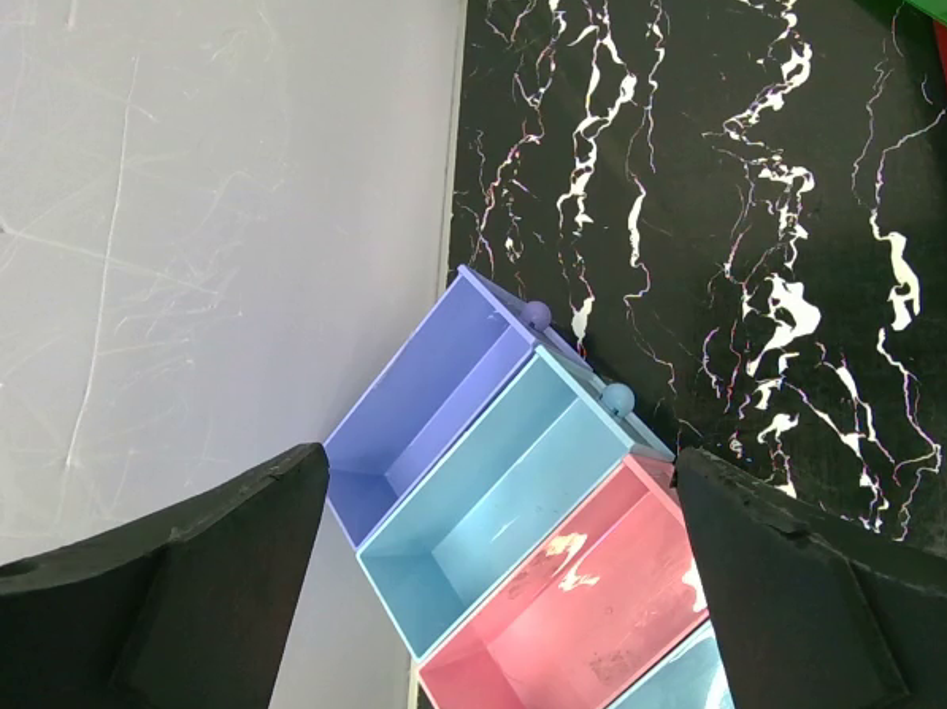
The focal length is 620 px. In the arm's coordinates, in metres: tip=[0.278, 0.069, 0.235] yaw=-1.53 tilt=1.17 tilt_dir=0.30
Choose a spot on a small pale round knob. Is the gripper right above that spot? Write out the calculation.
Small pale round knob: pixel (619, 398)
Spot straight below the gripper: (712, 493)
Gap right in the picture ≈ -0.037 m
Gap up in the picture ≈ 0.050 m
Picture right, in the arm's axes = (cos(yaw), sin(yaw)) = (cos(-1.53), sin(-1.53)) = (0.041, -0.999)
Picture up, in the arm's axes = (-sin(yaw), cos(yaw)) = (0.999, 0.041)
Move = gap right × picture right + gap up × picture up = -0.037 × (0.041, -0.999) + 0.050 × (0.999, 0.041) = (0.048, 0.039) m
Target = tip + move = (0.278, 0.069) + (0.048, 0.039) = (0.326, 0.108) m
Length of the move = √(0.048² + 0.039²) = 0.062 m
Lined up (within 0.02 m)? 0.062 ≥ 0.02, so no
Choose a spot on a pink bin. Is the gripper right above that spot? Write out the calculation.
Pink bin: pixel (605, 597)
Spot straight below the gripper: (712, 493)
Gap right in the picture ≈ -0.062 m
Gap up in the picture ≈ -0.058 m
Picture right, in the arm's axes = (cos(yaw), sin(yaw)) = (cos(-1.53), sin(-1.53)) = (0.041, -0.999)
Picture up, in the arm's axes = (-sin(yaw), cos(yaw)) = (0.999, 0.041)
Move = gap right × picture right + gap up × picture up = -0.062 × (0.041, -0.999) + (-0.058) × (0.999, 0.041) = (-0.060, 0.060) m
Target = tip + move = (0.278, 0.069) + (-0.060, 0.060) = (0.218, 0.129) m
Length of the move = √((-0.060)² + 0.060²) = 0.085 m
Lined up (within 0.02 m)? 0.085 ≥ 0.02, so no
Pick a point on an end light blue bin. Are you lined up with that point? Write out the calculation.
End light blue bin: pixel (541, 448)
Spot straight below the gripper: (712, 493)
Gap right in the picture ≈ -0.103 m
Gap up in the picture ≈ 0.030 m
Picture right, in the arm's axes = (cos(yaw), sin(yaw)) = (cos(-1.53), sin(-1.53)) = (0.041, -0.999)
Picture up, in the arm's axes = (-sin(yaw), cos(yaw)) = (0.999, 0.041)
Move = gap right × picture right + gap up × picture up = -0.103 × (0.041, -0.999) + 0.030 × (0.999, 0.041) = (0.026, 0.104) m
Target = tip + move = (0.278, 0.069) + (0.026, 0.104) = (0.304, 0.173) m
Length of the move = √(0.026² + 0.104²) = 0.107 m
Lined up (within 0.02 m)? 0.107 ≥ 0.02, so no
